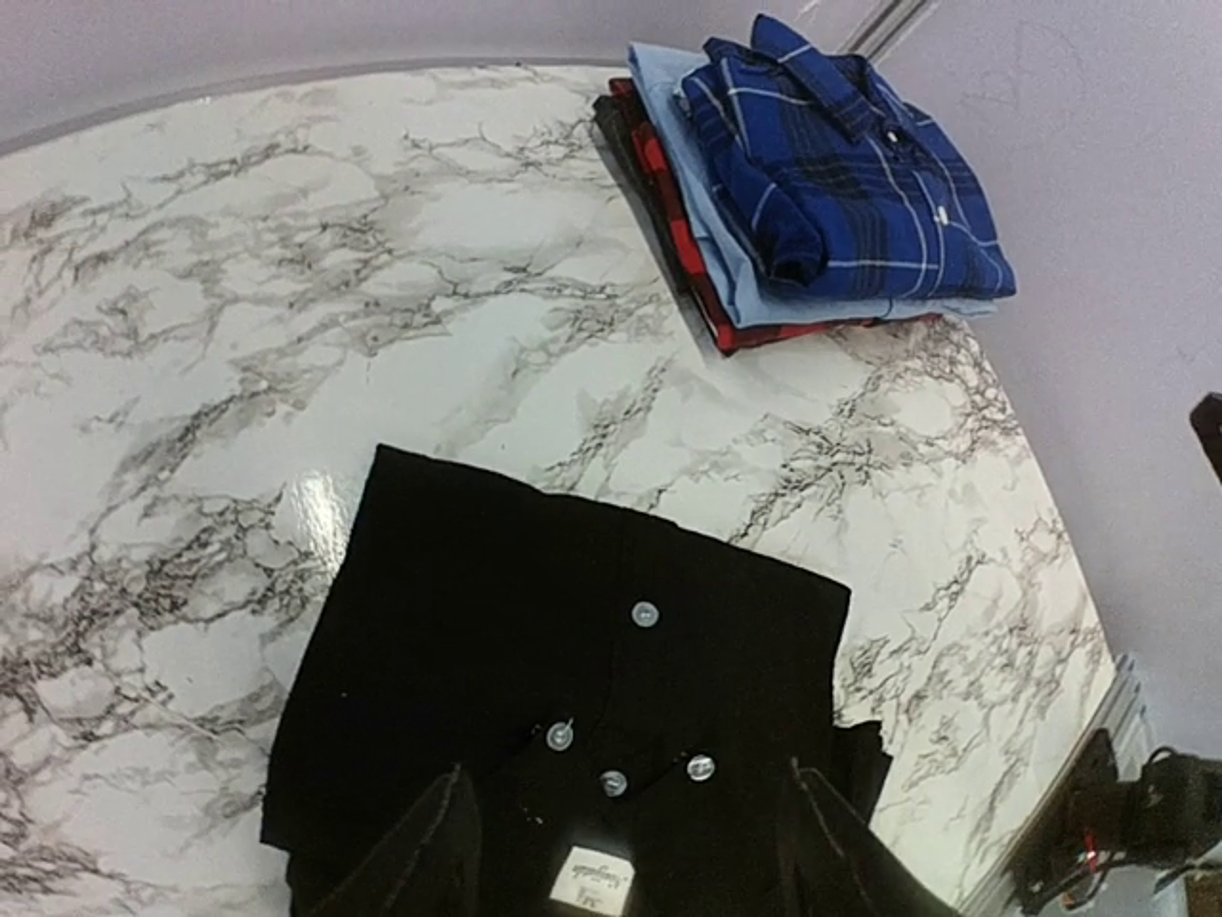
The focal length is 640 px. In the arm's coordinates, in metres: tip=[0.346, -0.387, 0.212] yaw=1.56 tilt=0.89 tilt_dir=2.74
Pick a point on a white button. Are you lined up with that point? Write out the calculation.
White button: at (646, 612)
Going straight down, the gripper lands at: (451, 745)
Gap right in the image ≈ 0.085 m
Gap up in the image ≈ 0.060 m
Image right, in the arm's axes = (cos(yaw), sin(yaw)) = (cos(1.56), sin(1.56)) = (0.011, 1.000)
Image up, in the arm's axes = (-sin(yaw), cos(yaw)) = (-1.000, 0.011)
Move = gap right × image right + gap up × image up = 0.085 × (0.011, 1.000) + 0.060 × (-1.000, 0.011) = (-0.059, 0.086) m
Goal = tip + move = (0.346, -0.387) + (-0.059, 0.086) = (0.287, -0.301) m
Distance to move = √((-0.059)² + 0.086²) = 0.104 m
Lined up (within 0.02 m)? 0.104 ≥ 0.02, so no
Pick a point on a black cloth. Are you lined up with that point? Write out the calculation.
Black cloth: at (478, 629)
Going straight down, the gripper lands at: (451, 745)
Gap right in the image ≈ 0.012 m
Gap up in the image ≈ 0.050 m
Image right, in the arm's axes = (cos(yaw), sin(yaw)) = (cos(1.56), sin(1.56)) = (0.011, 1.000)
Image up, in the arm's axes = (-sin(yaw), cos(yaw)) = (-1.000, 0.011)
Move = gap right × image right + gap up × image up = 0.012 × (0.011, 1.000) + 0.050 × (-1.000, 0.011) = (-0.050, 0.013) m
Goal = tip + move = (0.346, -0.387) + (-0.050, 0.013) = (0.296, -0.374) m
Distance to move = √((-0.050)² + 0.013²) = 0.052 m
Lined up (within 0.02 m)? 0.052 ≥ 0.02, so no
